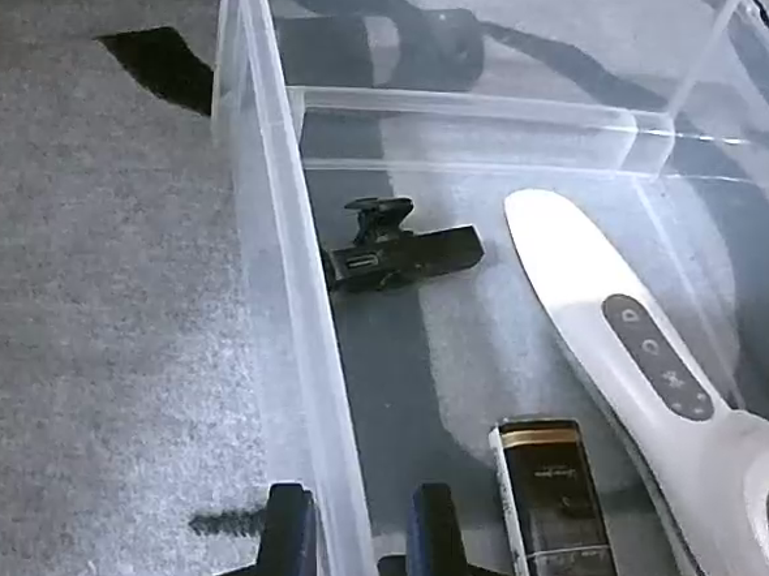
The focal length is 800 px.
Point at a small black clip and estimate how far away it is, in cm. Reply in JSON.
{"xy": [385, 258], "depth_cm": 20.4}
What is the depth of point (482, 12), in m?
0.219
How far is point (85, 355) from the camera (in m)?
0.186
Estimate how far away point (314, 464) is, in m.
0.104
